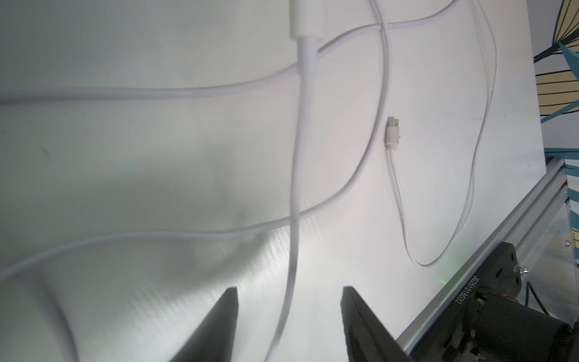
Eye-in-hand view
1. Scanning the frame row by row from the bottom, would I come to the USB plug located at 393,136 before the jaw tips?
No.
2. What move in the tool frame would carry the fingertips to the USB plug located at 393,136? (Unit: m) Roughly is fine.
0.09 right; 0.04 up; 0.11 forward
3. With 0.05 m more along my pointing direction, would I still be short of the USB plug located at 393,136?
Yes.
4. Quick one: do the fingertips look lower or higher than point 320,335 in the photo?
Higher.
